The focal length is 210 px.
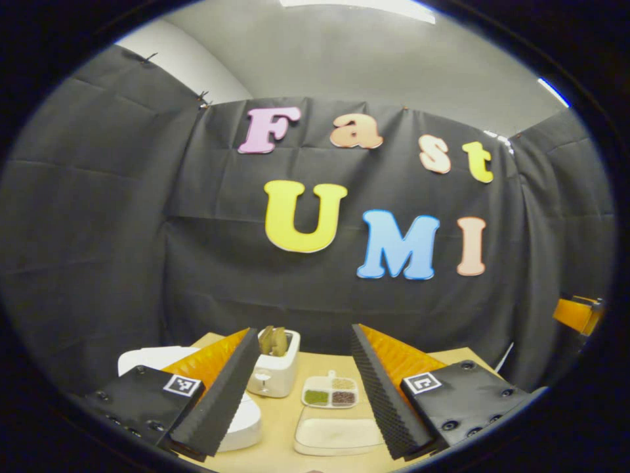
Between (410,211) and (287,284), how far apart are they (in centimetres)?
55.1

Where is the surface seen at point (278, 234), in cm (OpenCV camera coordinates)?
(-13.0, -0.9, 74.1)

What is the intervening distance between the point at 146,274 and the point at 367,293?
867 mm

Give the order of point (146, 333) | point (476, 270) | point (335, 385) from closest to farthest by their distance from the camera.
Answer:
point (335, 385) < point (146, 333) < point (476, 270)

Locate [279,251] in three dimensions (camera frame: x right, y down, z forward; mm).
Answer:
(-124, 62, 733)

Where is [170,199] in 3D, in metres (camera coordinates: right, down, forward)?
(-0.616, -0.186, 0.734)

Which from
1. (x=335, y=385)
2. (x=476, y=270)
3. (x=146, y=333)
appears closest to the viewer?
(x=335, y=385)

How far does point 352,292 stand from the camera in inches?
28.52

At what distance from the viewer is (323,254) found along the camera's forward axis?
73.0cm

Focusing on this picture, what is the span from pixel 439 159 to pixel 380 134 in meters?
0.281

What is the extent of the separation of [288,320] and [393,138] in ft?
3.030

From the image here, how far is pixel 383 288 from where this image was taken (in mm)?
721

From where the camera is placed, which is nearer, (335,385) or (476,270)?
(335,385)

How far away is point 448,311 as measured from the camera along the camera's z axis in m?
0.695

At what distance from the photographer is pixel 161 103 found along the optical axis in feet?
1.758

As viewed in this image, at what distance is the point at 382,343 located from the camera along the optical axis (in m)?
0.110

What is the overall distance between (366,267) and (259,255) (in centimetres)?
38.8

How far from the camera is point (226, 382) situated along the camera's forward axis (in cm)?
6.9

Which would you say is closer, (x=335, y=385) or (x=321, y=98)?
(x=335, y=385)

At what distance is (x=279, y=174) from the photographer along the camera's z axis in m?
0.756

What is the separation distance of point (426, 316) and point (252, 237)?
2.539 ft

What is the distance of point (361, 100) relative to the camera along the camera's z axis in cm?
77.3
